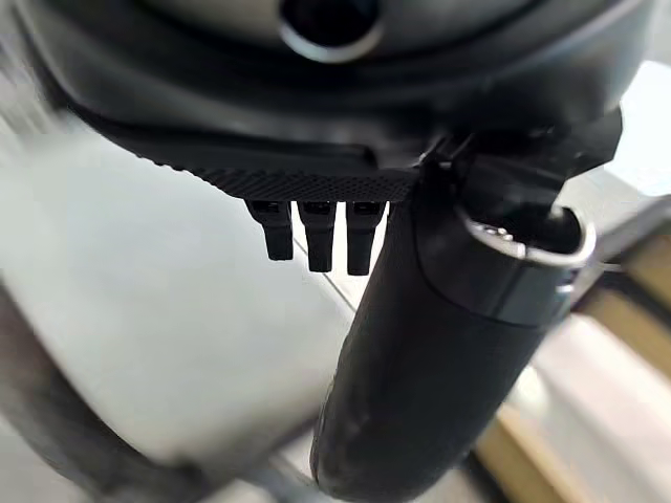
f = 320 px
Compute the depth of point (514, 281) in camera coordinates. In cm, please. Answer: I'd estimate 6.1 centimetres.
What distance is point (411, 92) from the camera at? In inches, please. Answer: Looks like 2.2 inches.
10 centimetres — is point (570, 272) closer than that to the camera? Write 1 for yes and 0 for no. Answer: 1
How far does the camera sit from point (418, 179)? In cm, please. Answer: Around 6.9 centimetres.
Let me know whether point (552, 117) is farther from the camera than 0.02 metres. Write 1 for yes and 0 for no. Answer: 1
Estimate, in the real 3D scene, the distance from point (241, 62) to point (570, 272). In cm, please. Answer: Around 6.8 centimetres, point to point.
